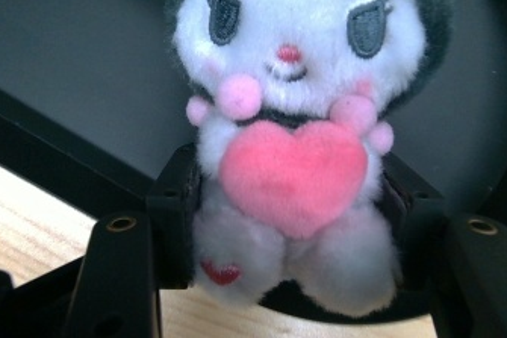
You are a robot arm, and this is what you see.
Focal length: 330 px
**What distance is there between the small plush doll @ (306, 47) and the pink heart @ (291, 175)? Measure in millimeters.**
Approx. 23 millimeters.

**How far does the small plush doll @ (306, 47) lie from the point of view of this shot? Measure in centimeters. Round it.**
Approx. 6 centimeters.

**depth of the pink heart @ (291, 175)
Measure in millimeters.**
Approx. 59 millimeters.

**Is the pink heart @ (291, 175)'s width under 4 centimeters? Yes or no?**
Yes.

